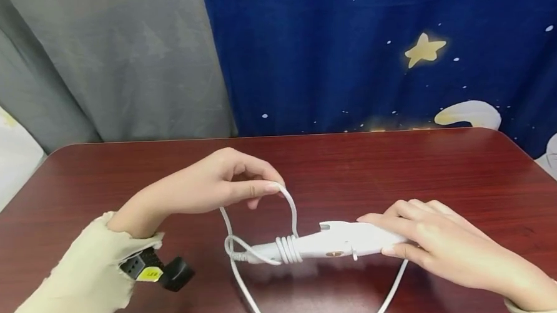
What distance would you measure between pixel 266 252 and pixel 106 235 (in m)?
0.176

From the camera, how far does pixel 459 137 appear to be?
0.661 metres

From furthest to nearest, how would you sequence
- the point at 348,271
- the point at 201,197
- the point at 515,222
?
the point at 515,222 → the point at 348,271 → the point at 201,197

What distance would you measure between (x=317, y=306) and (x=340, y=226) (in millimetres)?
123

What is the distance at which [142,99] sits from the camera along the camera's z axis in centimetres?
59.5

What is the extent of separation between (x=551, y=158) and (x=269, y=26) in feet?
1.918

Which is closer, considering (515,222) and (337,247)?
(337,247)

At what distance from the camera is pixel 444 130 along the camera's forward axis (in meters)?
0.677

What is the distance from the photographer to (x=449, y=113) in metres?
0.641

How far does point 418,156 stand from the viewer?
614 mm

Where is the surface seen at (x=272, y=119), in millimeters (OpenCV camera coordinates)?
(-14, -89, 635)

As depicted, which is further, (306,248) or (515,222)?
(515,222)

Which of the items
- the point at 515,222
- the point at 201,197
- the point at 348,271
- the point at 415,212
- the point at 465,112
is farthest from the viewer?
the point at 465,112

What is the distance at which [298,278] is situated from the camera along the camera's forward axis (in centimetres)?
41.7

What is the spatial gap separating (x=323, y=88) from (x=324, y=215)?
0.902 feet

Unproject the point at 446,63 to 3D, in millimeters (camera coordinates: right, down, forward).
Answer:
(323, -199, 553)

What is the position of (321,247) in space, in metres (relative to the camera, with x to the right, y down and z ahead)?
(0.050, 0.117, 0.350)

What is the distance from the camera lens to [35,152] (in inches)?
24.94

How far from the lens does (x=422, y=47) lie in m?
0.521

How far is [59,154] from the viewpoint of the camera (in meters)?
0.628

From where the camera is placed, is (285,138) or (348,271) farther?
(285,138)

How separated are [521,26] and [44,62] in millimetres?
881

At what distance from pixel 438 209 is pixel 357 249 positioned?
104 millimetres
